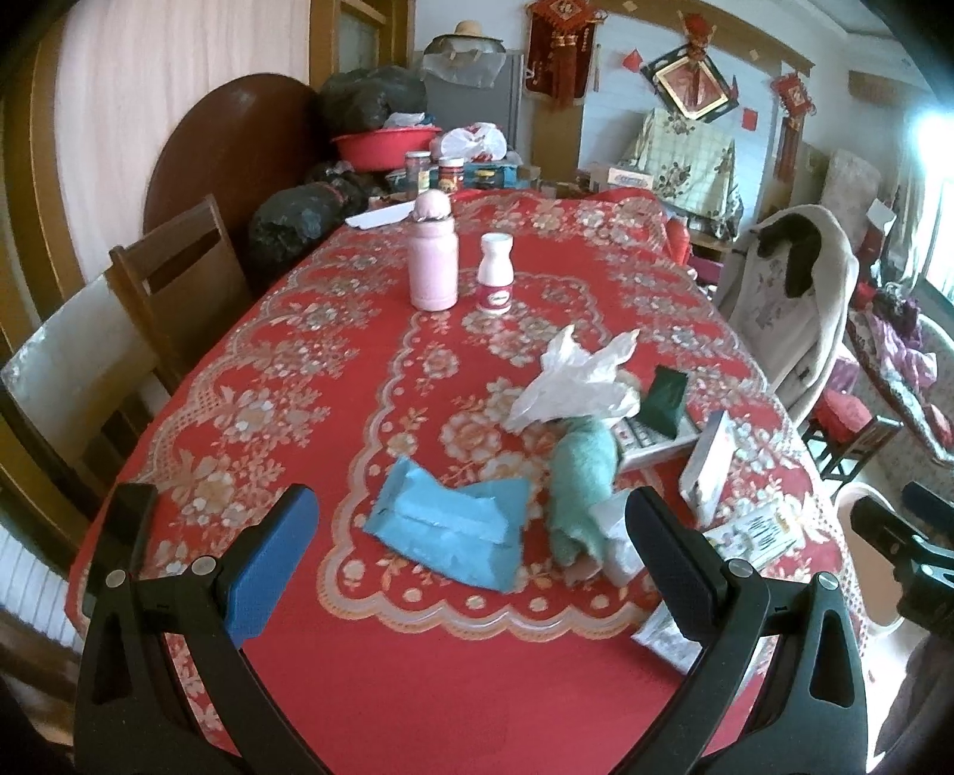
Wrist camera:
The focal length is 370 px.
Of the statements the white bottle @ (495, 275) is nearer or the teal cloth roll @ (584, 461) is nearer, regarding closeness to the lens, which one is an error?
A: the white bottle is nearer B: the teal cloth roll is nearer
A
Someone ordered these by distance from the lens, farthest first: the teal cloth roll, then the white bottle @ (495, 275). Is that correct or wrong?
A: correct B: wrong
B
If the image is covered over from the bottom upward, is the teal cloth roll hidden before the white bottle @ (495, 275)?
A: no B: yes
B
